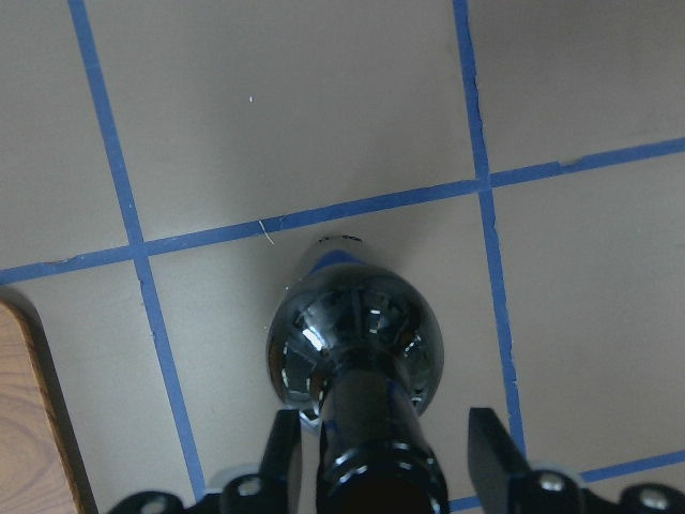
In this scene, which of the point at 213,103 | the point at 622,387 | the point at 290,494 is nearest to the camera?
the point at 290,494

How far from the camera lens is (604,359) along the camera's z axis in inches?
14.72

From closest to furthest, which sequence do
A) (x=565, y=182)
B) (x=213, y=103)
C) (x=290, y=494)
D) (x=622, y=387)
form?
(x=290, y=494), (x=213, y=103), (x=565, y=182), (x=622, y=387)

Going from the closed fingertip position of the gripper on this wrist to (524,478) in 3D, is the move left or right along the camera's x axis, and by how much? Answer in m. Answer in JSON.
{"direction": "right", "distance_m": 0.029}

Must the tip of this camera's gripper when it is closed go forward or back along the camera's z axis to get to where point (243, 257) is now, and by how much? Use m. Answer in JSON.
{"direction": "forward", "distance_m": 0.185}

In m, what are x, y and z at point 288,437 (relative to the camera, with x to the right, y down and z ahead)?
(-0.016, 0.049, 0.137)

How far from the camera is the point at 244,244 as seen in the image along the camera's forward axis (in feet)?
1.130

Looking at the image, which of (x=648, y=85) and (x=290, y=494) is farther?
(x=648, y=85)

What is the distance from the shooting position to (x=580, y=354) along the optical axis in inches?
14.64

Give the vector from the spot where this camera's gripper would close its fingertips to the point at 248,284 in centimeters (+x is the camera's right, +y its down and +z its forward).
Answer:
(-8.0, -4.0, 18.9)

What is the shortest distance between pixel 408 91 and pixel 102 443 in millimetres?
332

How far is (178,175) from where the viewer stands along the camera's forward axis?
1.097 feet

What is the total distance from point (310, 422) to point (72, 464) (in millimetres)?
270

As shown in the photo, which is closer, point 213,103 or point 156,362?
point 213,103

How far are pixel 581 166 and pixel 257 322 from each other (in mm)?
254

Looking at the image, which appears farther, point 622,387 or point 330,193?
point 622,387

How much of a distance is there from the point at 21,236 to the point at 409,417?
1.039 feet

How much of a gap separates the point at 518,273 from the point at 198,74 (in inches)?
10.22

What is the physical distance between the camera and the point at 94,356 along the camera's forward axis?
0.350 m

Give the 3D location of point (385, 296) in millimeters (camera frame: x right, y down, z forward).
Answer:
(15, 14, 188)

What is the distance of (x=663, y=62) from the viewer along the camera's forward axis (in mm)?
342

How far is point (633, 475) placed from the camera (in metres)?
0.391

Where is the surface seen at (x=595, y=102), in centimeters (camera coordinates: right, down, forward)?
(17.3, -10.8, 34.3)

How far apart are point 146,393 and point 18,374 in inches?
3.45

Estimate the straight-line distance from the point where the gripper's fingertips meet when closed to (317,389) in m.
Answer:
0.028

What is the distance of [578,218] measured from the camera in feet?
1.166

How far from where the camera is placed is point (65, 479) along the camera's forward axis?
1.182ft
